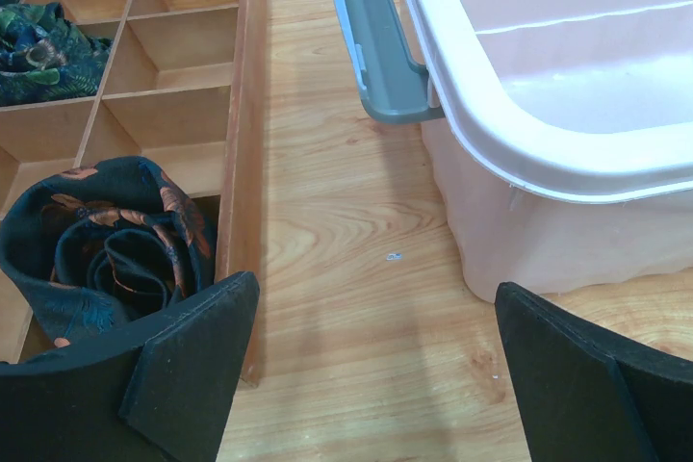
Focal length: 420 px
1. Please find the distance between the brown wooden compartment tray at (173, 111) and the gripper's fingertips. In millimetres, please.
201
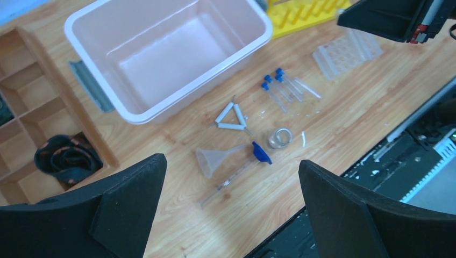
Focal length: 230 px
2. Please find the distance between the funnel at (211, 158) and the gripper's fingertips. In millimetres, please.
313
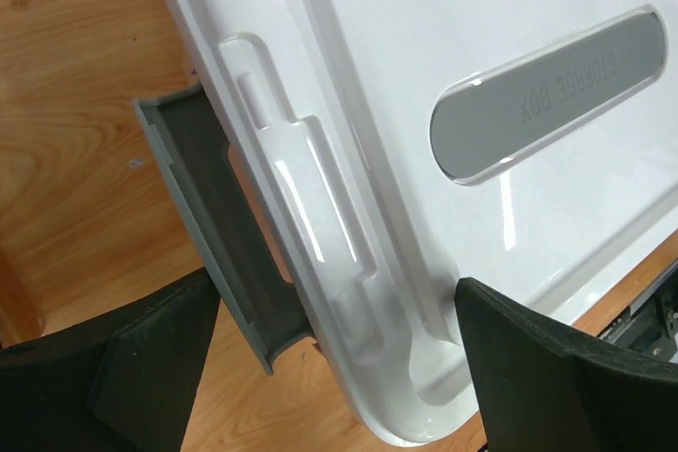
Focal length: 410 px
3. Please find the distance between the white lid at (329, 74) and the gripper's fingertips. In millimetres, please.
71
